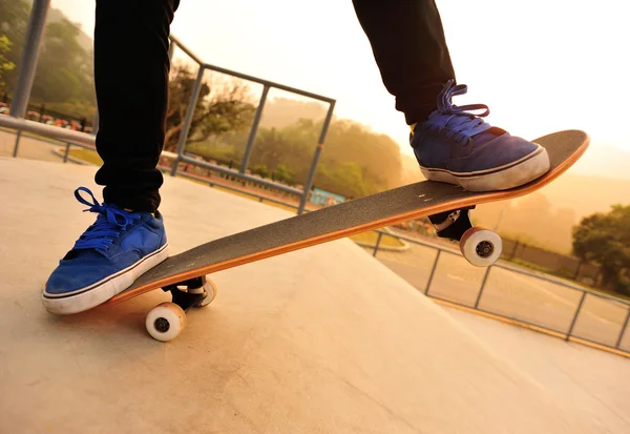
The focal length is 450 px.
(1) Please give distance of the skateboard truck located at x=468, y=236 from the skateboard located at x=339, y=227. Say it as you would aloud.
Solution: twenty-three centimetres
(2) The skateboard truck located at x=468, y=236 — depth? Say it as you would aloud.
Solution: seventy-five centimetres
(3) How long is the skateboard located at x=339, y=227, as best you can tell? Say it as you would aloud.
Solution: seventy-eight centimetres
